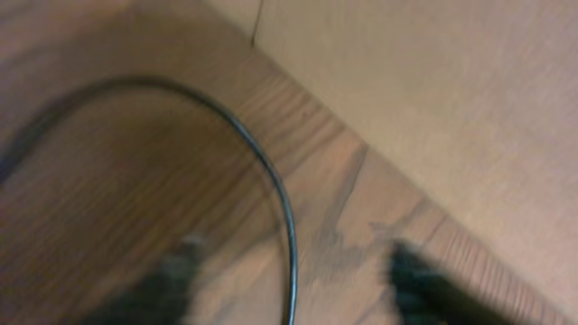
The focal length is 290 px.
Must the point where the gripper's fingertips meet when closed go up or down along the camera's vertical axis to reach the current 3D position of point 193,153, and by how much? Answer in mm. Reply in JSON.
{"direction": "up", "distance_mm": 39}

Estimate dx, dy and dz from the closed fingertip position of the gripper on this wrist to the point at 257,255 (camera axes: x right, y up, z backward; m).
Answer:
(-0.017, -0.022, -0.083)

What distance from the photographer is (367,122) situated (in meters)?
0.214

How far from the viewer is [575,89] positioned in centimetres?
12.8

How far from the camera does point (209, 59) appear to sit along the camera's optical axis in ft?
0.712

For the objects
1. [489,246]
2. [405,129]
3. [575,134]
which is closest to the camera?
[575,134]

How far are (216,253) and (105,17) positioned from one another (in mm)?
181

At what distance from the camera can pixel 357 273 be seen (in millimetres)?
191

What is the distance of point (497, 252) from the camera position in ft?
0.723

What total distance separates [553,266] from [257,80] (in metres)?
0.244

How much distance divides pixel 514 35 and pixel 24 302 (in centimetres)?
25.8

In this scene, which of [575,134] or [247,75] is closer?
[575,134]

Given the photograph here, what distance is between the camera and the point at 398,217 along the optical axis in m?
0.215

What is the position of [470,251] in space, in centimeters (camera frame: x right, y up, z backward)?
(14.0, -6.9, -22.0)

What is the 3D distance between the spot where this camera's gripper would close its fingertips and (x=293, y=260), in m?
0.091

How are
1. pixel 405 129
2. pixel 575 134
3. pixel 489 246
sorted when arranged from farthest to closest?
pixel 489 246
pixel 405 129
pixel 575 134

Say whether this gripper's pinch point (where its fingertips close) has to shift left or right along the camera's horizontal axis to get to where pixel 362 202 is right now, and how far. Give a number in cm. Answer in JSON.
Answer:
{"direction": "right", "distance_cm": 5.5}

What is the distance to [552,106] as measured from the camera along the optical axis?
0.137 meters

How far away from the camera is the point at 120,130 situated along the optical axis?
180 mm

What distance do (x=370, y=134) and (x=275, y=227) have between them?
3.89 inches

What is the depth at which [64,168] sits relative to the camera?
16.4 cm

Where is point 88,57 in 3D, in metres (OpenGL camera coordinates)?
(-0.130, 0.068, -0.191)

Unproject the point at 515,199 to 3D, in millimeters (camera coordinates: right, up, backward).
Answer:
(143, -24, -181)

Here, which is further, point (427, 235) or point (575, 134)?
point (427, 235)

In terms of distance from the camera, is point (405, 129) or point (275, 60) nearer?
point (405, 129)

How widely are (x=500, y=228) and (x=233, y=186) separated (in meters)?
0.186

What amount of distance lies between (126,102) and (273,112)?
0.097 meters
